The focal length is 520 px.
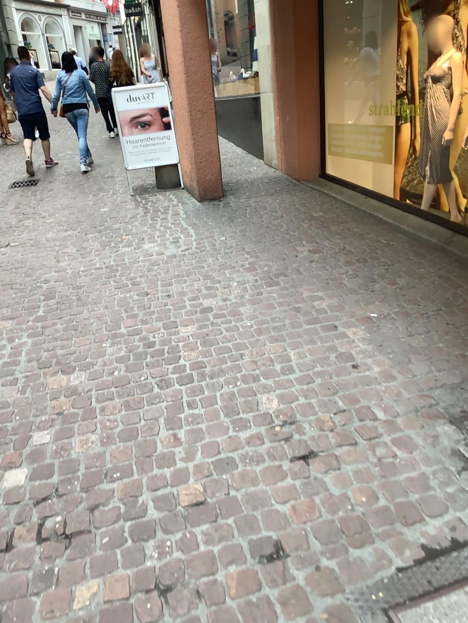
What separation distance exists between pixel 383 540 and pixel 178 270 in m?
2.61

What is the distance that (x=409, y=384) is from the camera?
2.45 meters

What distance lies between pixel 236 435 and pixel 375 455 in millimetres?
583

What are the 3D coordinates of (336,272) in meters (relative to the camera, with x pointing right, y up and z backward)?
(0.73, 0.23, -3.66)

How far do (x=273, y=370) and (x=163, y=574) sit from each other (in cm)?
120

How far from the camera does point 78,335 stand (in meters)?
3.19

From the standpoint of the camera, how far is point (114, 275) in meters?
3.98

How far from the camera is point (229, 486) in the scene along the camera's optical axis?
78.3 inches

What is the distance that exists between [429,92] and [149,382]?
3.57 meters

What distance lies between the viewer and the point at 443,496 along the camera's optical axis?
188cm

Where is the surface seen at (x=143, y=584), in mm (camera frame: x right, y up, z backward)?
(-285, -896, -1656)

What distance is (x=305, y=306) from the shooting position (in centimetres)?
325

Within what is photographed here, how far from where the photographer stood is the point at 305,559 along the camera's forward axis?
1690 mm

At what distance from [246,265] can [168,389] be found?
1.55 m

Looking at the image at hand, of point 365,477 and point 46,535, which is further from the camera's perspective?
point 365,477

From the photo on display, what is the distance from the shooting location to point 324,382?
254 cm

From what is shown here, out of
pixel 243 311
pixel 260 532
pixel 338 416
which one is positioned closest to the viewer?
pixel 260 532

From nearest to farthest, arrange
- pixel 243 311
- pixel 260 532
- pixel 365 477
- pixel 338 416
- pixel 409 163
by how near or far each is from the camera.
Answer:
pixel 260 532
pixel 365 477
pixel 338 416
pixel 243 311
pixel 409 163

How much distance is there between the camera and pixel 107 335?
10.3 feet

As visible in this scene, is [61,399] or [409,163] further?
[409,163]

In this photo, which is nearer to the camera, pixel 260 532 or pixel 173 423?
pixel 260 532

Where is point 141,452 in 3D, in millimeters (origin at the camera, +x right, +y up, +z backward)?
(-389, -631, -2201)

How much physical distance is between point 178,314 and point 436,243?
2.07 metres
